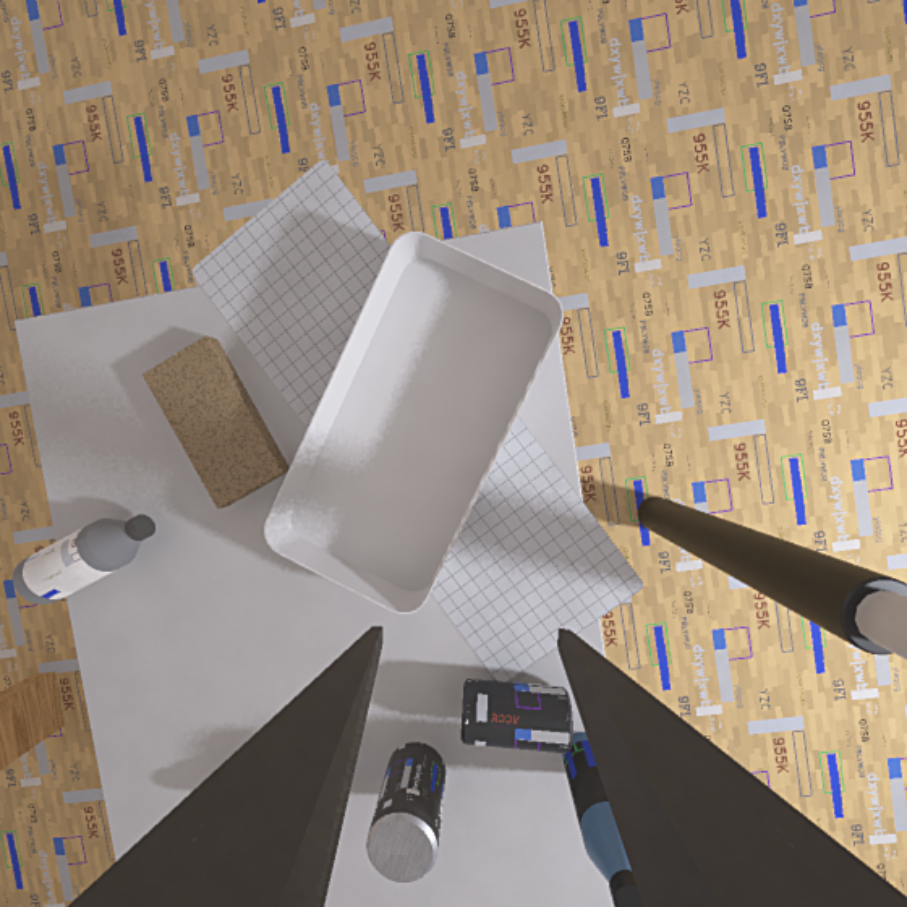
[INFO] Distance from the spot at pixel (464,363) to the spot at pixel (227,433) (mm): 297
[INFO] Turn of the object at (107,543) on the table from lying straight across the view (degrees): 27
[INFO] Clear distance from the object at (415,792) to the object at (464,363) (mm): 190
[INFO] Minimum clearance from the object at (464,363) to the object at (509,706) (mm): 112
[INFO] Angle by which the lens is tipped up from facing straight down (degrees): 4
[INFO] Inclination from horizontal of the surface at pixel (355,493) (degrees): 0
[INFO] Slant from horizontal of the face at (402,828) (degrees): 2
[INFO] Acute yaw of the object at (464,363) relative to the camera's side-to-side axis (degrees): 64
